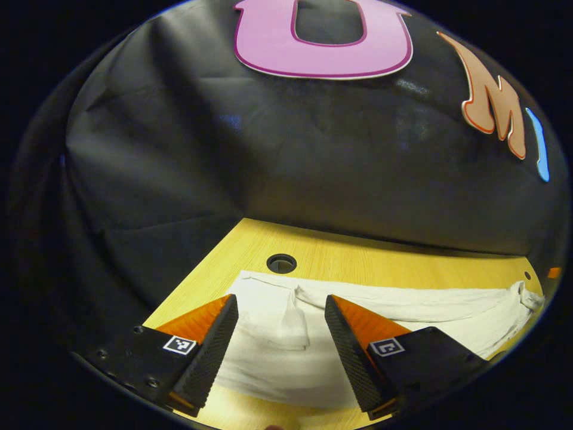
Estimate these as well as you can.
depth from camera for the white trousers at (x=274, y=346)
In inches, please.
Approximately 6.8 in.
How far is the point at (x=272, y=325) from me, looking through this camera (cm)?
About 19.7 cm.
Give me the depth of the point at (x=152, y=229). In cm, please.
It's roughly 34.0 cm from the lens.
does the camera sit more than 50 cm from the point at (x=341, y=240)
no
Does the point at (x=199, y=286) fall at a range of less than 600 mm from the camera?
yes
